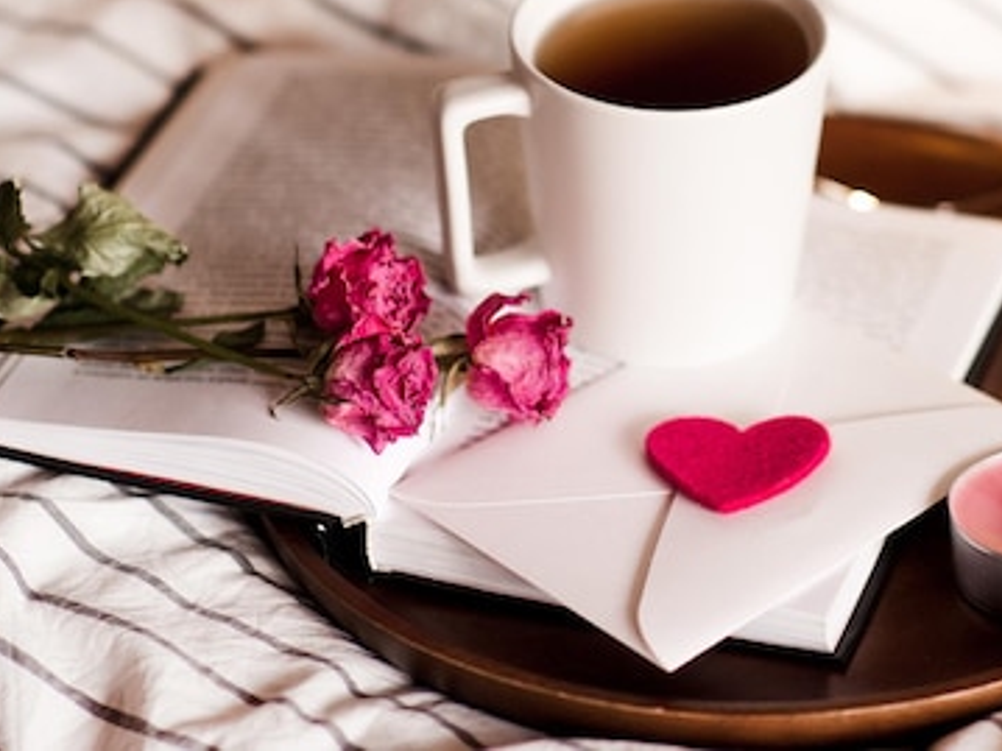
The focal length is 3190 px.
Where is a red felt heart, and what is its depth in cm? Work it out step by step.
Position in the image: (735, 459)
Edges: (648, 459), (827, 453)
Apparent size = √((827 - 648)² + (459 - 453)²) = 179 px
True size ≈ 3.9 cm
Distance from the camera = focal length · true size / apparent size = 3190 · 3.9 / 179 = 69.5 cm
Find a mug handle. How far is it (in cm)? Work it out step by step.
Position in the image: (459, 188)
Edges: (467, 76), (489, 291)
Apparent size = √((489 - 467)² + (291 - 76)²) = 216 px
True size ≈ 5.0 cm
Distance from the camera = focal length · true size / apparent size = 3190 · 5.0 / 216 = 73.8 cm
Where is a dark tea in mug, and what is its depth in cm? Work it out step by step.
Position in the image: (676, 48)
Edges: (537, 51), (808, 43)
Apparent size = √((808 - 537)² + (51 - 43)²) = 271 px
True size ≈ 6.3 cm
Distance from the camera = focal length · true size / apparent size = 3190 · 6.3 / 271 = 74.2 cm
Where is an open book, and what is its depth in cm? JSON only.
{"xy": [367, 177], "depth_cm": 80.4}
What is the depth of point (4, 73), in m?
0.890
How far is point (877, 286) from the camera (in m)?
0.772
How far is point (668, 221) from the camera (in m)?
0.715
